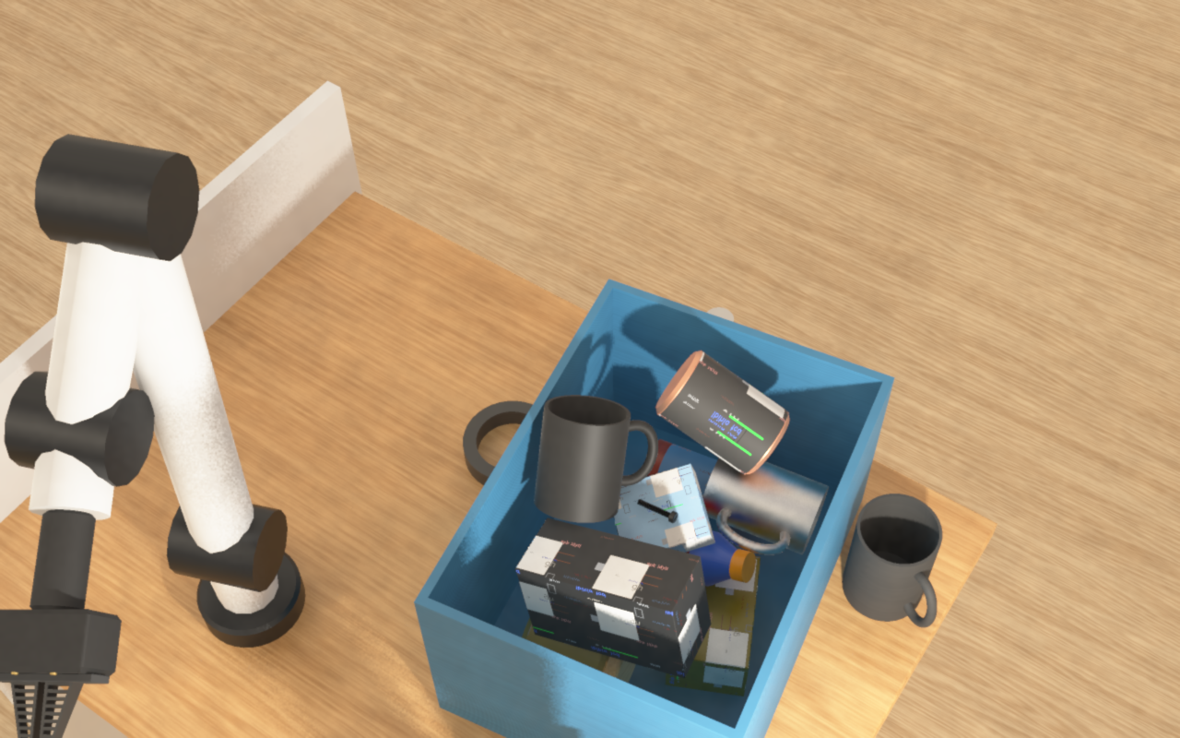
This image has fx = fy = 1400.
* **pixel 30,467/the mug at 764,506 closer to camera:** Pixel 30,467
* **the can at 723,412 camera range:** 1.31 m
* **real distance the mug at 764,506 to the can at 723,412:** 0.11 m
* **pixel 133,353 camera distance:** 1.10 m
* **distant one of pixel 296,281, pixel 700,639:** Pixel 296,281
